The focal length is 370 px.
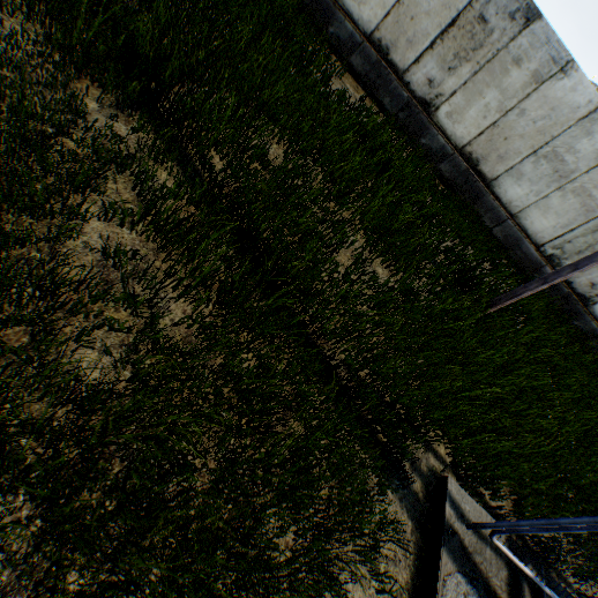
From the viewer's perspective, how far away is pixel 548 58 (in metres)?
7.81

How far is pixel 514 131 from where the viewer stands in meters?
8.87

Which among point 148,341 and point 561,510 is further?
point 561,510

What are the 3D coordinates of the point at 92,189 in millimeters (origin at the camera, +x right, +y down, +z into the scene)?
(-1836, -985, 3350)

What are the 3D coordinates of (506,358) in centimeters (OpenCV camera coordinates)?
(378, 107, 662)

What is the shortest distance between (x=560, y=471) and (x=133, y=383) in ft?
23.9

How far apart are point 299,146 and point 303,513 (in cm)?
514

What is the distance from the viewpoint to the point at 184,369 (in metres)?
3.05

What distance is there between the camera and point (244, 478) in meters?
3.09

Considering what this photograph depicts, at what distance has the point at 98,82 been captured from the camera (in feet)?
13.7

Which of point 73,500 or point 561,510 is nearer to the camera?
point 73,500

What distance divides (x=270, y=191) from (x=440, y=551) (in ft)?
15.3

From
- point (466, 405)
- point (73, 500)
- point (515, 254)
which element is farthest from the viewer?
point (515, 254)

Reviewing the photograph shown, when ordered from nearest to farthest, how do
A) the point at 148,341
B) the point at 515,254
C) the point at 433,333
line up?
the point at 148,341, the point at 433,333, the point at 515,254

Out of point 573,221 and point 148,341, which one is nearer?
point 148,341

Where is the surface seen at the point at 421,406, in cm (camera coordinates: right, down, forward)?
(158, 137, 473)

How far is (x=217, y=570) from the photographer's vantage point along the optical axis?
264 centimetres

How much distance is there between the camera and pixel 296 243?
4999 millimetres

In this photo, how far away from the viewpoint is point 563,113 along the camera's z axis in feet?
27.1

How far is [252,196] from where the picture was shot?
15.4 feet

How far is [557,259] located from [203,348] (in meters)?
10.9

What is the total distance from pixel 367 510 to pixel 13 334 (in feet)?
11.4

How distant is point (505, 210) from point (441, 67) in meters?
4.16
